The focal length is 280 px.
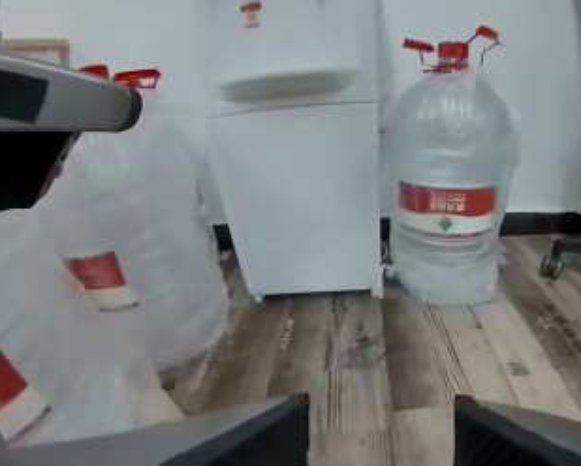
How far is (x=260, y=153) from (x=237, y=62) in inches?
6.10

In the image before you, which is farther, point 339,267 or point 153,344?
point 339,267

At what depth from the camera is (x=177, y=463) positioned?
55 mm

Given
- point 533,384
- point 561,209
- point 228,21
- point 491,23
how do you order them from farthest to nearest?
point 561,209 > point 491,23 > point 228,21 > point 533,384

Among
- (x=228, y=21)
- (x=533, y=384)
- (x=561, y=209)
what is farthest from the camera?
(x=561, y=209)

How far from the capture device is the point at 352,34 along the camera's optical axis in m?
0.40

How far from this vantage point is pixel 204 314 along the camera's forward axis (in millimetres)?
526

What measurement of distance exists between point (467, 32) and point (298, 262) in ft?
2.21

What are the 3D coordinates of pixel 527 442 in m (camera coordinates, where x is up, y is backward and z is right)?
(-0.052, -0.041, 0.054)

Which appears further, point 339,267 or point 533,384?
point 339,267

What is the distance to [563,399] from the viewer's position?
0.806 ft

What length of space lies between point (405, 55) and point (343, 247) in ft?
1.60

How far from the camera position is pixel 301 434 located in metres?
0.09

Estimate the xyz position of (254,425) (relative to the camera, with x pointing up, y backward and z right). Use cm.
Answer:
(-5.4, -7.4, -1.3)

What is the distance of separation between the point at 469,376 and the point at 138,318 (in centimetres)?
53.2

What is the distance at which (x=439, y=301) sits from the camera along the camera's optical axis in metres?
0.51

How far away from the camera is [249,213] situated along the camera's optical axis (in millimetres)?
548

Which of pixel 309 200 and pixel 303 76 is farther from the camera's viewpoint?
pixel 309 200

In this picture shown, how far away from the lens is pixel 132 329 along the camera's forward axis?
448 mm

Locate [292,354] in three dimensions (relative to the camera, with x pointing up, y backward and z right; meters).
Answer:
(-0.211, -0.483, -0.004)

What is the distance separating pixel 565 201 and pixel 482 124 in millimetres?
564

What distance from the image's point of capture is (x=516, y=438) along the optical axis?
0.146 feet

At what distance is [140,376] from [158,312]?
0.11 metres
